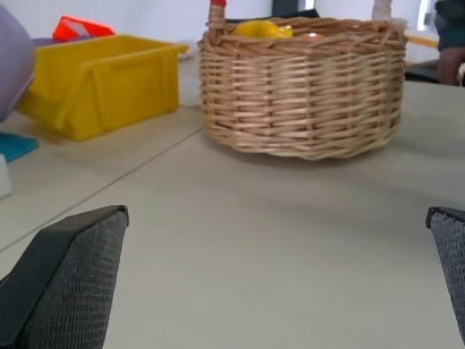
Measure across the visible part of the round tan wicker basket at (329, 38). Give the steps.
Actual size: about 17.7 cm
Edges: (201, 38), (406, 38)
Size in pixels = 406 - 201 = 205 px
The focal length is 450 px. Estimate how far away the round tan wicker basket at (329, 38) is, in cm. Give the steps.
Depth = focal length * actual size / size in pixels = 450 * 17.7 / 205 = 38.9 cm
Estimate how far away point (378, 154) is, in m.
0.42
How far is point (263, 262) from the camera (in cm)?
27.0
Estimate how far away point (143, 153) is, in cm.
42.9
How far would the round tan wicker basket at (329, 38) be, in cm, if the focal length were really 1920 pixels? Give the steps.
Depth = focal length * actual size / size in pixels = 1920 * 17.7 / 205 = 165.8 cm
